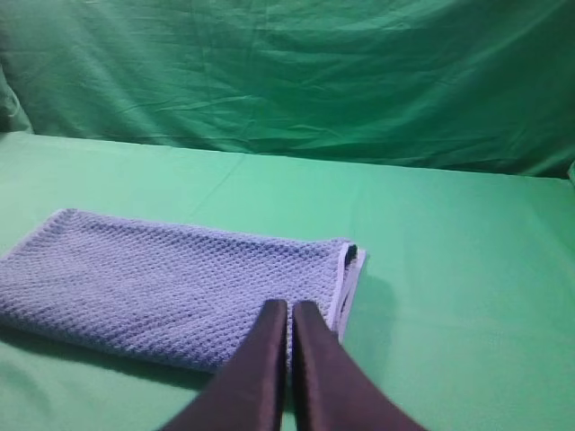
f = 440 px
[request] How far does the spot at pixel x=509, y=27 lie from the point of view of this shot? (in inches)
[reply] 24.7 inches
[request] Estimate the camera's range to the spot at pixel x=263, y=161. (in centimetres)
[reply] 80.0 centimetres
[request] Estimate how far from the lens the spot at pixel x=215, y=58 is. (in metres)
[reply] 0.798 metres
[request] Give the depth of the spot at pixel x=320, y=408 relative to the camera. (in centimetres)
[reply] 7.2 centimetres
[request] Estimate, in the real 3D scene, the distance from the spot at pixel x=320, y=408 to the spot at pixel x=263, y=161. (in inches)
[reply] 29.0 inches
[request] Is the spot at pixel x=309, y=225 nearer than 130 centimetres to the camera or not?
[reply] Yep
